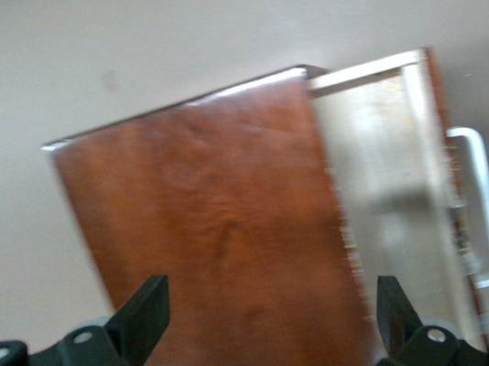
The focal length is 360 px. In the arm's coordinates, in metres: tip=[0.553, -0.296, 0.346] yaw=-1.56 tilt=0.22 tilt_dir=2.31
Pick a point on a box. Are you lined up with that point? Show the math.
Box: at (216, 220)
Spot straight below the gripper: (311, 184)
Error right in the image ≈ -0.087 m
Error up in the image ≈ -0.036 m
Image right, in the arm's axes = (cos(yaw), sin(yaw)) = (cos(-1.56), sin(-1.56)) = (0.011, -1.000)
Image up, in the arm's axes = (-sin(yaw), cos(yaw)) = (1.000, 0.011)
Move = error right × image right + error up × image up = -0.087 × (0.011, -1.000) + (-0.036) × (1.000, 0.011) = (-0.037, 0.087) m
New position = tip + move = (0.553, -0.296) + (-0.037, 0.087) = (0.516, -0.209) m
Length of the move = √((-0.037)² + 0.087²) = 0.095 m
Lined up (within 0.02 m)? 0.095 ≥ 0.02, so no
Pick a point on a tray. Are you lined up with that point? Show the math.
Tray: at (398, 192)
Spot straight below the gripper: (311, 184)
Error right in the image ≈ 0.083 m
Error up in the image ≈ -0.036 m
Image right, in the arm's axes = (cos(yaw), sin(yaw)) = (cos(-1.56), sin(-1.56)) = (0.011, -1.000)
Image up, in the arm's axes = (-sin(yaw), cos(yaw)) = (1.000, 0.011)
Move = error right × image right + error up × image up = 0.083 × (0.011, -1.000) + (-0.036) × (1.000, 0.011) = (-0.035, -0.083) m
New position = tip + move = (0.553, -0.296) + (-0.035, -0.083) = (0.518, -0.379) m
Length of the move = √((-0.035)² + (-0.083)²) = 0.090 m
Lined up (within 0.02 m)? 0.090 ≥ 0.02, so no
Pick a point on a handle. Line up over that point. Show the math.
Handle: at (484, 206)
Spot straight below the gripper: (311, 184)
Error right in the image ≈ 0.213 m
Error up in the image ≈ -0.094 m
Image right, in the arm's axes = (cos(yaw), sin(yaw)) = (cos(-1.56), sin(-1.56)) = (0.011, -1.000)
Image up, in the arm's axes = (-sin(yaw), cos(yaw)) = (1.000, 0.011)
Move = error right × image right + error up × image up = 0.213 × (0.011, -1.000) + (-0.094) × (1.000, 0.011) = (-0.092, -0.214) m
New position = tip + move = (0.553, -0.296) + (-0.092, -0.214) = (0.461, -0.510) m
Length of the move = √((-0.092)² + (-0.214)²) = 0.233 m
Lined up before the move (within 0.02 m)? 0.233 ≥ 0.02, so no
